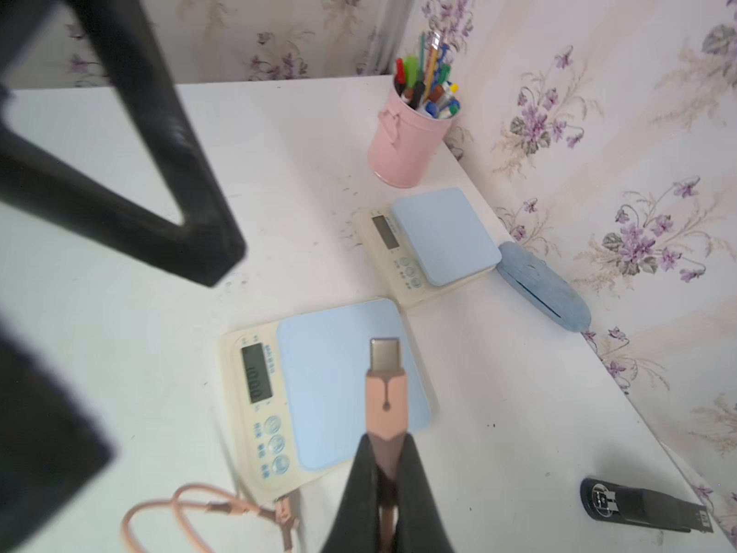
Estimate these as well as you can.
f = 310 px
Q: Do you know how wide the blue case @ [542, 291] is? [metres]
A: 0.055
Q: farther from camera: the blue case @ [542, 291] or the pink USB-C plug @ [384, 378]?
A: blue case
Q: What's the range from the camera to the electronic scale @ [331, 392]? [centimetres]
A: 27.4
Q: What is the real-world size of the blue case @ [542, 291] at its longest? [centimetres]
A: 15.7
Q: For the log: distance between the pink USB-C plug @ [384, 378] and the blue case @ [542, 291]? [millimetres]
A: 412
